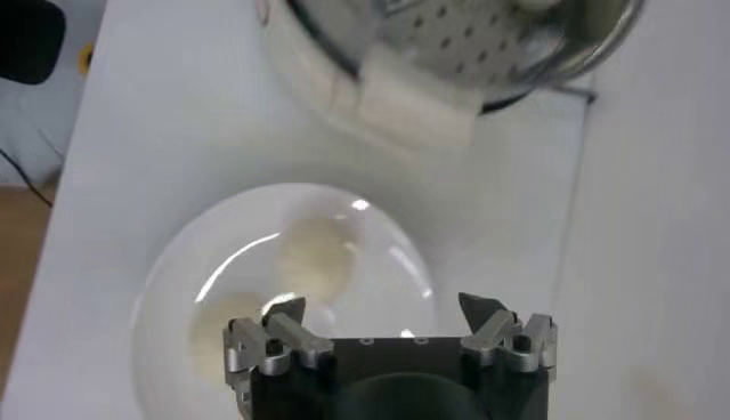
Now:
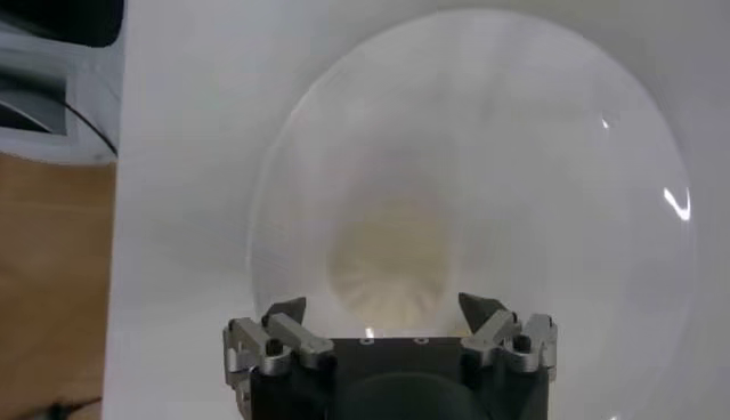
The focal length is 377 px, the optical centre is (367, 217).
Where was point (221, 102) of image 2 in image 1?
[123, 222]
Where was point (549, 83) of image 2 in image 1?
[345, 234]
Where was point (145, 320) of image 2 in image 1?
[35, 367]
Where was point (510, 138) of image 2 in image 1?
[318, 264]
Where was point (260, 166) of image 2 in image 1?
[143, 267]
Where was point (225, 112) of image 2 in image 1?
[124, 229]
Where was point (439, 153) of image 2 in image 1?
[269, 270]
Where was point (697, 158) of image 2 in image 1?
[440, 284]
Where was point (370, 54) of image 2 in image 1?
[228, 207]
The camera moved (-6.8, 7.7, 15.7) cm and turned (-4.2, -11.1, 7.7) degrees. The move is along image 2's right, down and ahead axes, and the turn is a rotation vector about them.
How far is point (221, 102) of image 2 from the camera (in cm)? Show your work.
In image 1: (123, 222)
Lens distortion: small
Corrected for the turn = (123, 222) rotated by (4.2, 11.1, -7.7) degrees = (217, 220)
Parallax in y = 220 − 102 = 118 px
Pixels from centre = 220 − 217 = 3 px
Depth = (focal length × move down − pixels from centre × move ahead) / parallax = (377 × 7.7 − 3 × 15.7) / 118 = (2902.9 − 47.1) / 118 = 2855.8 / 118 = 24.2 cm
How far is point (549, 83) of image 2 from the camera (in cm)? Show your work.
In image 1: (345, 234)
Lens distortion: small
Corrected for the turn = (345, 234) rotated by (4.2, 11.1, -7.7) degrees = (419, 204)
Parallax in x = 419 − 549 = -130 px
Pixels from centre = 419 − 367 = 52 px
Depth = (focal length × move right − pixels from centre × move ahead) / parallax = (377 × (-6.8) − 52 × 15.7) / (-130) = (-2563.6 − 816.4) / (-130) = -3380 / (-130) = 26.0 cm
